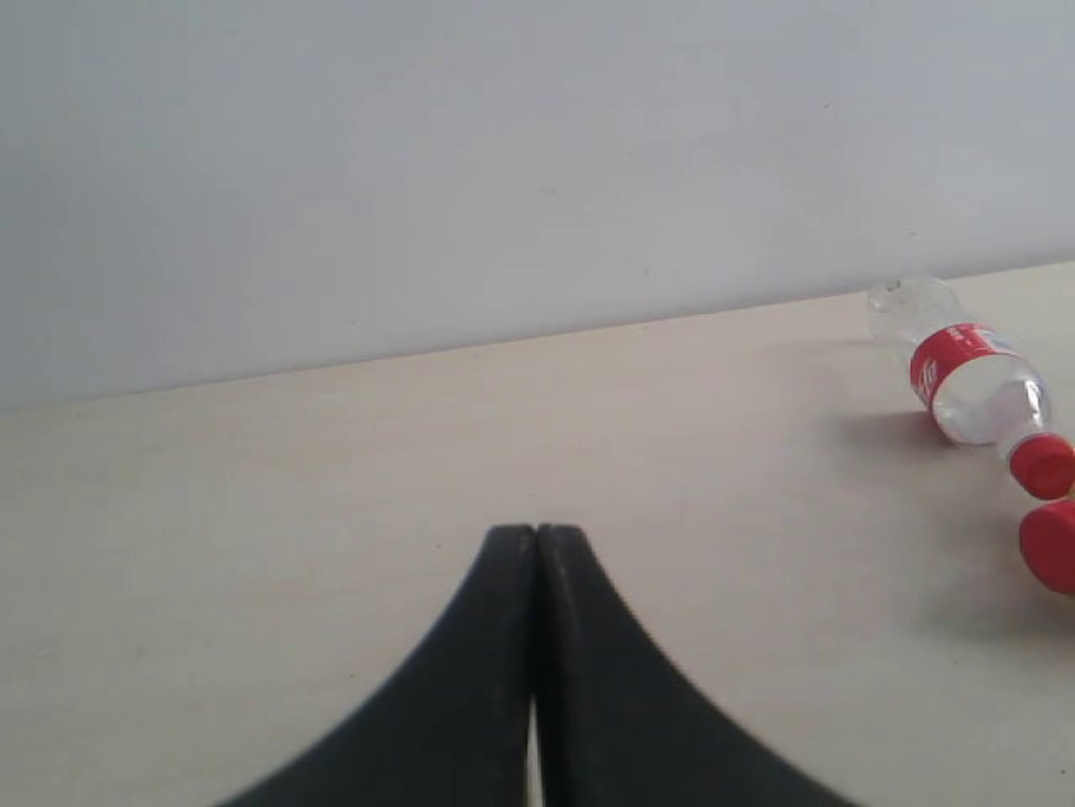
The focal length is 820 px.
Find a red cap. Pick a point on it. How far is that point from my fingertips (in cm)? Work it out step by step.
Where the fingertips would meet: pixel (545, 586), depth ≈ 12.0 cm
Red cap: pixel (1047, 530), depth ≈ 37.8 cm
Forward = object depth - fingertip depth = 37.8 - 12.0 = 25.8 cm
Right of the fingertips ≈ 23.0 cm
Down from the fingertips ≈ 4.2 cm
Straight-line distance = sqrt(forward^2 + right^2 + down^2) = sqrt(25.8^2 + 23.0^2 + 4.2^2) = 34.8 cm
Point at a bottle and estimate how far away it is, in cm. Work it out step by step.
Location: (983, 394)
Edge pixels: (937, 422), (1012, 348)
Span in the image = sqrt((1012 - 937)^2 + (422 - 348)^2) = 105 px
Physical span ≈ 5.9 cm
Depth = focal length * physical span / span in the image = 820 * 5.9 / 105 = 46.1 cm
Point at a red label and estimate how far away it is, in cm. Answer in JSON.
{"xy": [953, 345], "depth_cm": 50.6}
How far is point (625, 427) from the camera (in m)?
0.560
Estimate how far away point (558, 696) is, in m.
0.081
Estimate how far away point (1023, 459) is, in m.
0.409
